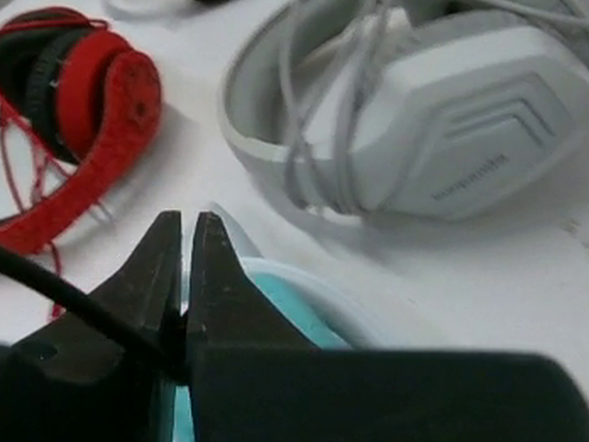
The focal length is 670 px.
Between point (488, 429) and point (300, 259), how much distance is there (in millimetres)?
327

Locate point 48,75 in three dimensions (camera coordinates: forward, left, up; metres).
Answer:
(0.374, 0.146, 0.086)

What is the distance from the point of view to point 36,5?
0.591 m

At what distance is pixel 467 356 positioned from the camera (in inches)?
1.42

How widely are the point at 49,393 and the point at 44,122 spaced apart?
1.214 feet

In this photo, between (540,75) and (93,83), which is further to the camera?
(93,83)

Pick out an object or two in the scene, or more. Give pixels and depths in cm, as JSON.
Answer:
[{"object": "grey headset", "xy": [456, 99], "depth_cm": 28.5}]

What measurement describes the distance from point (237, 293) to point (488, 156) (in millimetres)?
225

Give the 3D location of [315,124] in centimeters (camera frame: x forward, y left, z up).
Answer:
(32.6, -1.0, 4.7)

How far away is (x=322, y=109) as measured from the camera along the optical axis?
0.330 meters

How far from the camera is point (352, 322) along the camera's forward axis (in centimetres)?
27.2

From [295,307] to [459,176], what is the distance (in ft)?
0.337

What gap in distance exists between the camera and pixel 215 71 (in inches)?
18.48

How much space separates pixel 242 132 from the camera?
36.4 centimetres

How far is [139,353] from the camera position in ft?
0.251

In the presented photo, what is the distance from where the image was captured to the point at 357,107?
0.314 m

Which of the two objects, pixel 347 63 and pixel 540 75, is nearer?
pixel 540 75

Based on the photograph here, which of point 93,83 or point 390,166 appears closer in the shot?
point 390,166
